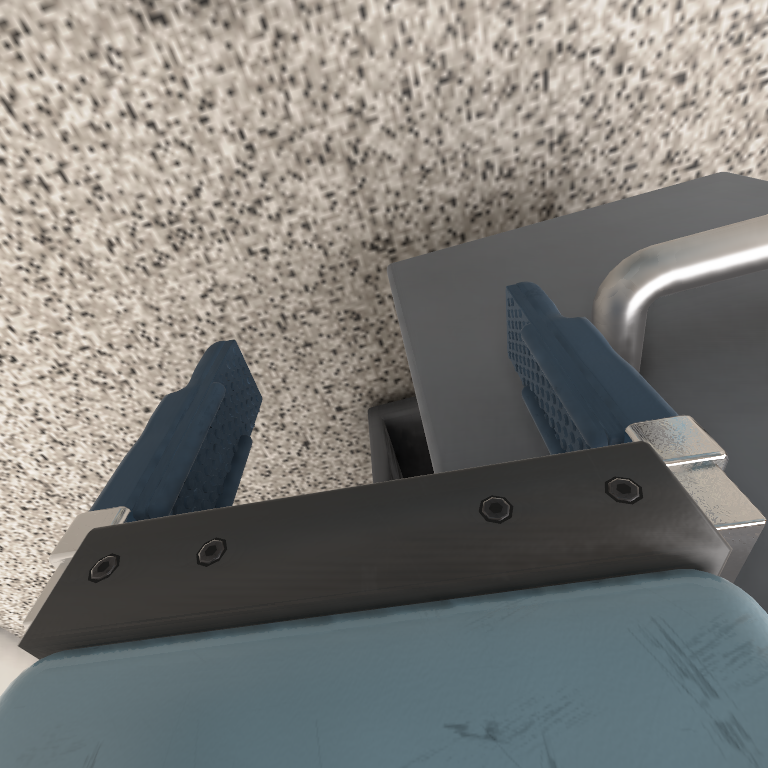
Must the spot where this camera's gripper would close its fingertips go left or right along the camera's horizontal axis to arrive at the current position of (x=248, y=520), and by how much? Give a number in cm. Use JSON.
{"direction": "left", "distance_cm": 1.8}

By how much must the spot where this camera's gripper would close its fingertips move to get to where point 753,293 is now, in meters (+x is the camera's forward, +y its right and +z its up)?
(0.034, 0.168, 0.027)

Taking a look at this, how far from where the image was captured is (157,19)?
312 mm

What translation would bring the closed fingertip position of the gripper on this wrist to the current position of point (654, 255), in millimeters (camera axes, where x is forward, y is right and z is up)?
(-14, 93, 29)

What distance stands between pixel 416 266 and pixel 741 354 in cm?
20.1

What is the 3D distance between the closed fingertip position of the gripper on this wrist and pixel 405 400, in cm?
37.9

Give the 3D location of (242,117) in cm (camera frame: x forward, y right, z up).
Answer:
(35.1, -11.8, 22.3)

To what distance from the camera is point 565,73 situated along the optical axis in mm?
351

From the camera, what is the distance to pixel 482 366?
194 mm

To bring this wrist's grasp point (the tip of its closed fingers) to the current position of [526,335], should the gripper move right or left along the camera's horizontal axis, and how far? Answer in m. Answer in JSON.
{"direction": "right", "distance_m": 0.043}

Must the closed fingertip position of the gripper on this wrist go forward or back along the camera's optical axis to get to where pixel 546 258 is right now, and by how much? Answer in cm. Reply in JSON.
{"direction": "forward", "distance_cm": 11.3}

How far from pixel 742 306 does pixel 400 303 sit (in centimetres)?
16.9

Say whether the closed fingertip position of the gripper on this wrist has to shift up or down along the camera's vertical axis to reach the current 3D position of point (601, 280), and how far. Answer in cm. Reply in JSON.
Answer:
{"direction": "up", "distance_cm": 4.3}

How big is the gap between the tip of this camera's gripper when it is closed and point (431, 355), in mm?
65

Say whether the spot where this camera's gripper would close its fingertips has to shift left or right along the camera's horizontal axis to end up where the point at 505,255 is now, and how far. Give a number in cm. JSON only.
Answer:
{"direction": "right", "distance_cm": 8.6}

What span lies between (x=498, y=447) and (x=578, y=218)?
230 mm

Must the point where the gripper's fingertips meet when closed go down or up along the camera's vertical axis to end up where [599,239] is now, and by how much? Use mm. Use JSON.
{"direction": "up", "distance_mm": 79}

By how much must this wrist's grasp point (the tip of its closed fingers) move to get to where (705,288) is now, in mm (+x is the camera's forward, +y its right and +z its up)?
(46, 156, 32)

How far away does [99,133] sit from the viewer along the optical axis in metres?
0.349

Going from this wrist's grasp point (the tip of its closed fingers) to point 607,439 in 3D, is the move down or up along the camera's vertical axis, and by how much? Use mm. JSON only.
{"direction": "down", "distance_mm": 24}
